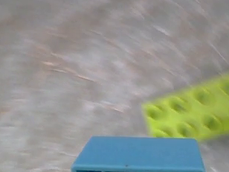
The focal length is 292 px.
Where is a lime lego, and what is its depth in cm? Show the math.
Location: (201, 114)
Opposite edges: (191, 87), (207, 139)
Span in pixels = sqrt((207 - 191)^2 + (139 - 87)^2) = 54 px
Physical span: about 3.3 cm
Depth = focal length * physical span / span in pixels = 292 * 3.3 / 54 = 17.8 cm
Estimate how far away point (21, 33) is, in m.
0.246
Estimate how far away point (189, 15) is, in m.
0.190
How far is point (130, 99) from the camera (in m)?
0.204
